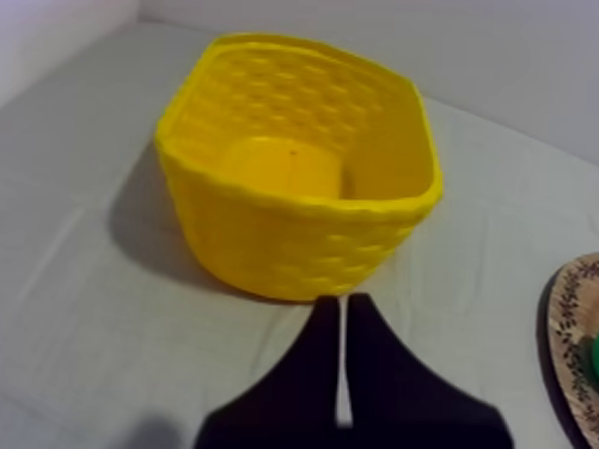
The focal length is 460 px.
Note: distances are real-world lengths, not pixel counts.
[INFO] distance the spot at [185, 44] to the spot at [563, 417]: 71.9 centimeters.
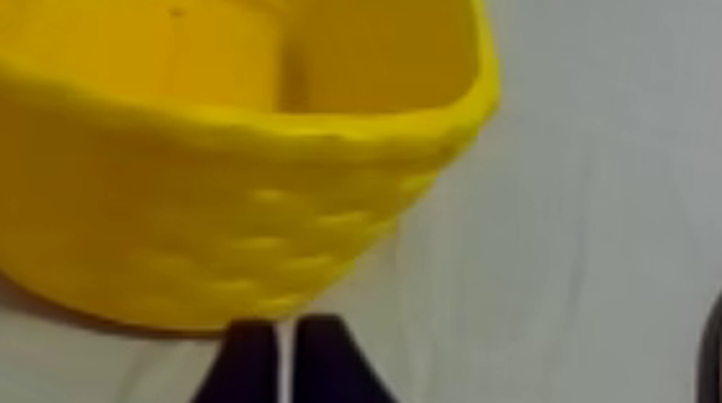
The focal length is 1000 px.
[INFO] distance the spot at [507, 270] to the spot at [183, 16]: 19.3 centimeters.
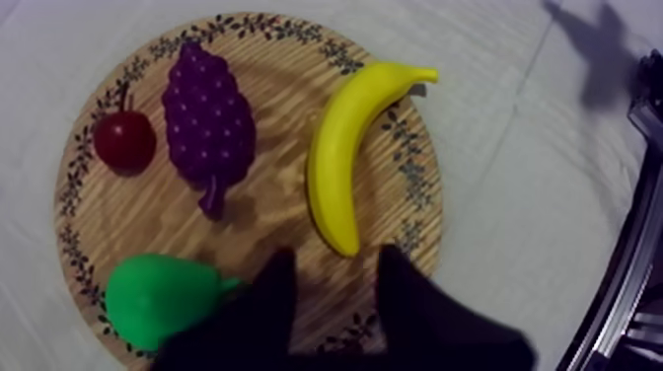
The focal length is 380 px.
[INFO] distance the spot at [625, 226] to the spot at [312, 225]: 29.9 centimeters.
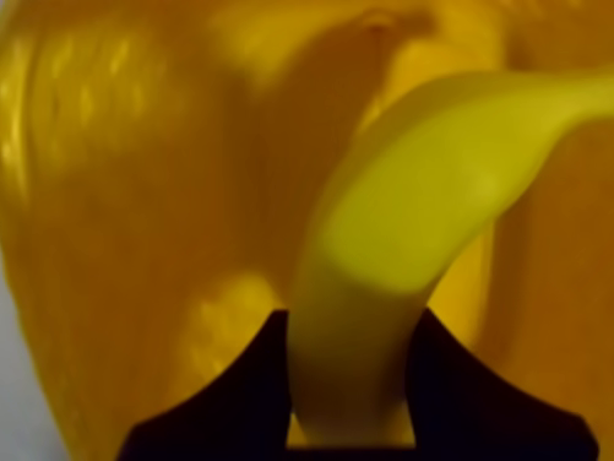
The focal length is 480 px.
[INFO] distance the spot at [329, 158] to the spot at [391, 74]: 4.2 centimeters.
